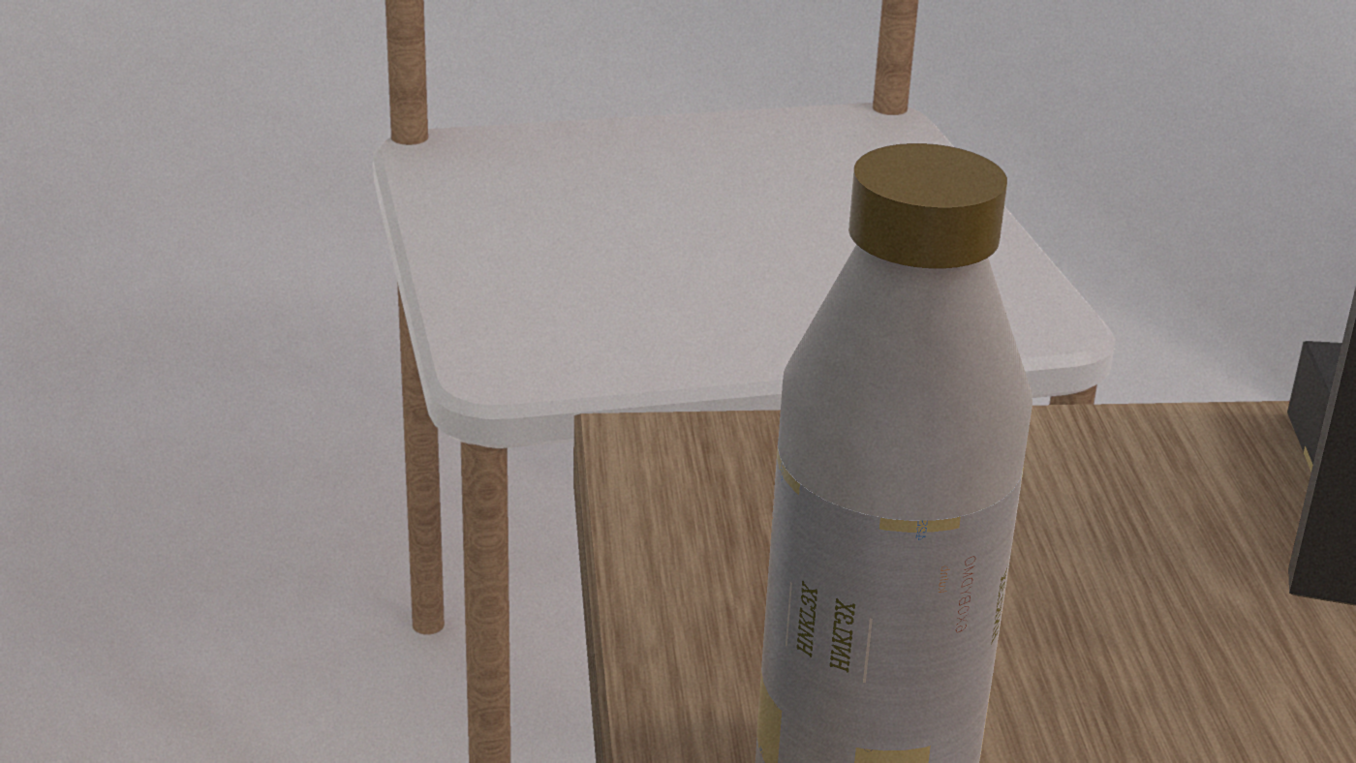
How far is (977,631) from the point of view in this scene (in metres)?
0.416

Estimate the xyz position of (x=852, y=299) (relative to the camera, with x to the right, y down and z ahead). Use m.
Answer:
(0.035, -0.016, 0.388)

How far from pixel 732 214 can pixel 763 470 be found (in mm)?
808

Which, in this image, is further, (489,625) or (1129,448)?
(489,625)

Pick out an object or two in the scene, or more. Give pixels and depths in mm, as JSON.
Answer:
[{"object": "bottle", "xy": [897, 478], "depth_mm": 388}]

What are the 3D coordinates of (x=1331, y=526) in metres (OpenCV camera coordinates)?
(0.118, 0.026, 0.353)

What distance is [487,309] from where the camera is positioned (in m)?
1.244

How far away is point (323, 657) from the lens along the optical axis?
1.661m

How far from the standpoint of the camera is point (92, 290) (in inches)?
86.82

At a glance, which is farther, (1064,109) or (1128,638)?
(1064,109)

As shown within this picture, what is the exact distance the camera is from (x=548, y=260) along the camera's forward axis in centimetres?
130.5

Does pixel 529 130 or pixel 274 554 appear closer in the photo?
pixel 529 130

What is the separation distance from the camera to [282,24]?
2.944 metres

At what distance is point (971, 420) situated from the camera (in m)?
0.386

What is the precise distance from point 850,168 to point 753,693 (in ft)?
3.255

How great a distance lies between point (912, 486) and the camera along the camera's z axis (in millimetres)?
389

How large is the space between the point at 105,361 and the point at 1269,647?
1.736 m

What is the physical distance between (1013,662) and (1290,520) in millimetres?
114
